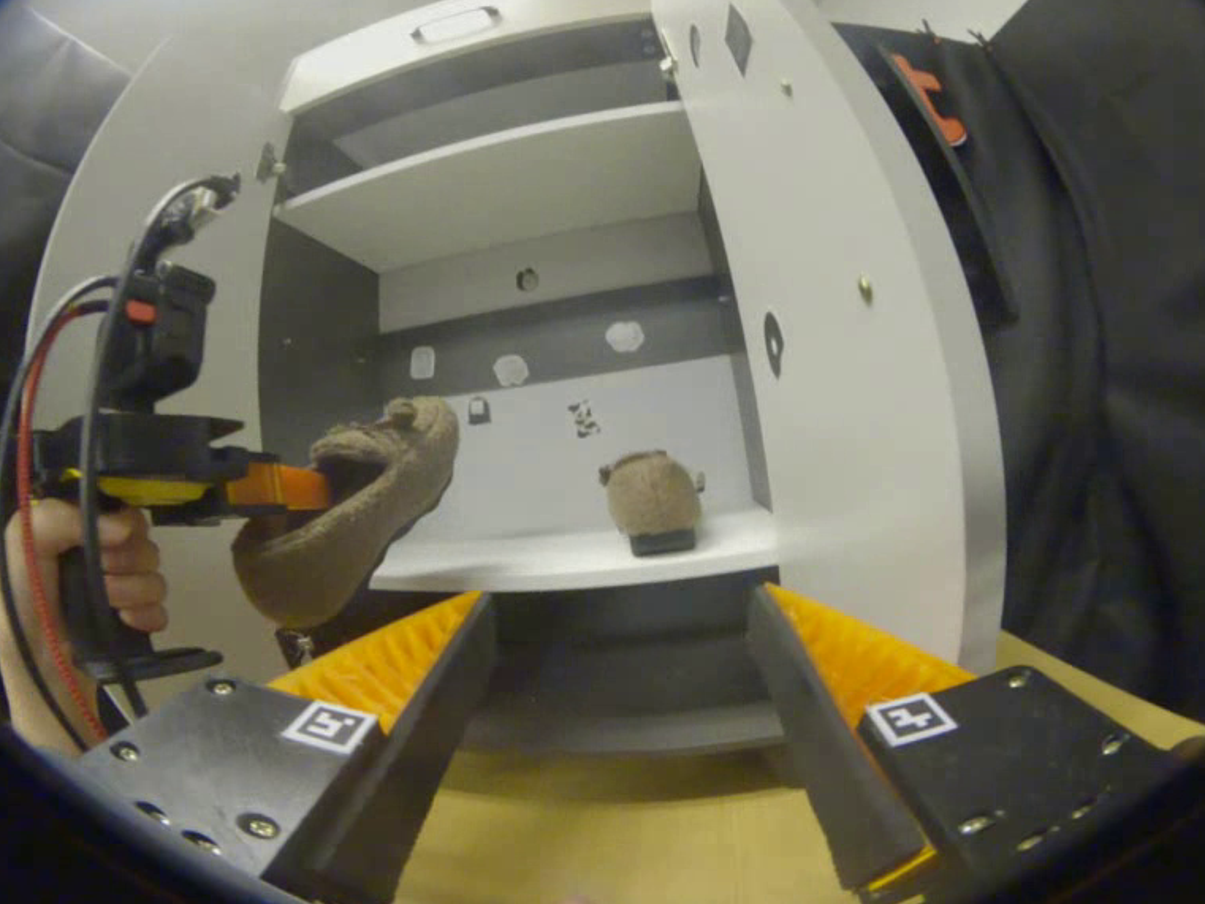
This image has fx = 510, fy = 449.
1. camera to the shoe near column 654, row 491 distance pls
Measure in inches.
Maybe 15.4 in.
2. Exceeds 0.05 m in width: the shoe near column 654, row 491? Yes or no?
yes
